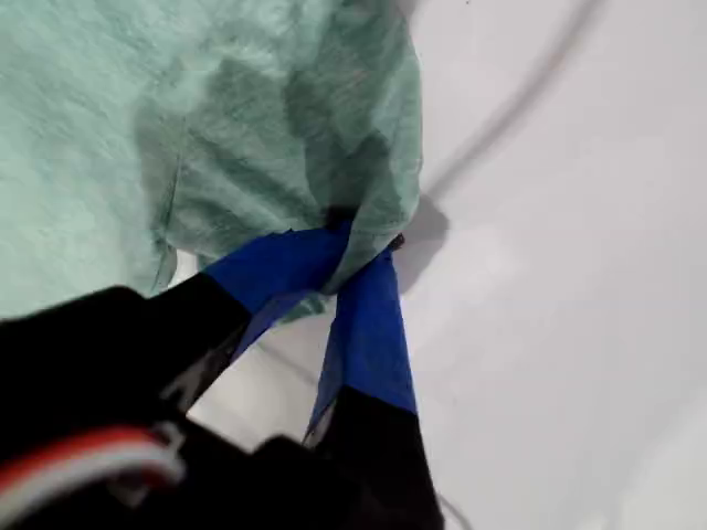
<question>Which one is more distant from the lens: the surface at (423, 22) or the surface at (699, 274)?
A) the surface at (699, 274)
B) the surface at (423, 22)</question>
<answer>A) the surface at (699, 274)</answer>
<question>What's the length of the vector from the surface at (531, 399) to the surface at (657, 96)?
A) 127 millimeters
B) 80 millimeters</question>
<answer>A) 127 millimeters</answer>
<question>How far does the camera sit from the surface at (540, 392)?
A) 432 millimeters
B) 223 millimeters</question>
<answer>B) 223 millimeters</answer>
<question>If you stretched a string from the surface at (526, 261) straight to the surface at (540, 392), how long would it be?
A) 65 millimeters
B) 39 millimeters
C) 109 millimeters</question>
<answer>A) 65 millimeters</answer>
<question>depth of the surface at (531, 399)
A) 133 millimeters
B) 658 millimeters
C) 226 millimeters
D) 386 millimeters</question>
<answer>C) 226 millimeters</answer>
